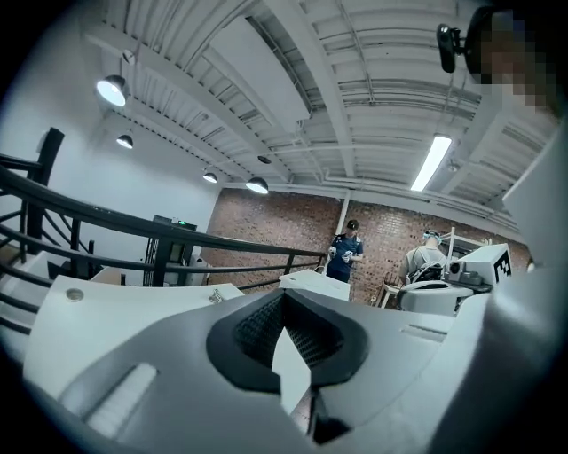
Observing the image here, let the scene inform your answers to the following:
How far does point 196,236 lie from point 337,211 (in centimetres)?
314.3

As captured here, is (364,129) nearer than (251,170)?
Yes

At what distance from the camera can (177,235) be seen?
598 mm

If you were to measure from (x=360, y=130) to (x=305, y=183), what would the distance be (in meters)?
2.303

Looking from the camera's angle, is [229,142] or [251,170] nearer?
[229,142]

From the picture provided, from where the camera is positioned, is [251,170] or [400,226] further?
[251,170]

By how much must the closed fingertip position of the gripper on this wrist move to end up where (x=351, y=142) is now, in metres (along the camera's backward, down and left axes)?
(-1.864, -1.497, -1.189)

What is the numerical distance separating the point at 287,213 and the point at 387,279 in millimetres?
3030

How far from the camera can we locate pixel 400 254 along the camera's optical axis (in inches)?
88.41

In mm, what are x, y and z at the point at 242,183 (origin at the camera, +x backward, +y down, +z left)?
(-5557, -1823, 1752)

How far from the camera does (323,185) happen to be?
3444 millimetres

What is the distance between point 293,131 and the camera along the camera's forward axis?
1863 mm

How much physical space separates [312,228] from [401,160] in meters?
2.483

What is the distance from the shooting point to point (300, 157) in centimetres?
311.1

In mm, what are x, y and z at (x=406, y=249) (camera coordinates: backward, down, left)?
(-2185, 514, -2571)

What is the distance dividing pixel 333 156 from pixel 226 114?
90.94 inches

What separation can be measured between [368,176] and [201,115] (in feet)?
13.510

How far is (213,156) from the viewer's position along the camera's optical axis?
12.594 feet

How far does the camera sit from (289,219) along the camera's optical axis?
3.874m

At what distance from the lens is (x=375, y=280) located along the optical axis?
2.408 m

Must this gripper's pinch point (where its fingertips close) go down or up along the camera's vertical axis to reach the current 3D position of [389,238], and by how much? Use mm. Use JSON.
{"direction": "down", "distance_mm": 249}

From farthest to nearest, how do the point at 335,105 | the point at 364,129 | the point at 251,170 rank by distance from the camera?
the point at 251,170 → the point at 364,129 → the point at 335,105

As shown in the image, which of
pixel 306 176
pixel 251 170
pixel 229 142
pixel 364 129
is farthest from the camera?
pixel 251 170

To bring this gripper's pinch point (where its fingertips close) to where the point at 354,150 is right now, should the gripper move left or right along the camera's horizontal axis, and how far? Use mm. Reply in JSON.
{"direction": "right", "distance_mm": 1350}

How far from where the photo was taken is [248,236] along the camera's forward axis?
4.551 m

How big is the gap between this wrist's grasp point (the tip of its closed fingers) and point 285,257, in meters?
3.670

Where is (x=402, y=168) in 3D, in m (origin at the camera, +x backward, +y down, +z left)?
(-1.999, -1.119, -2.337)
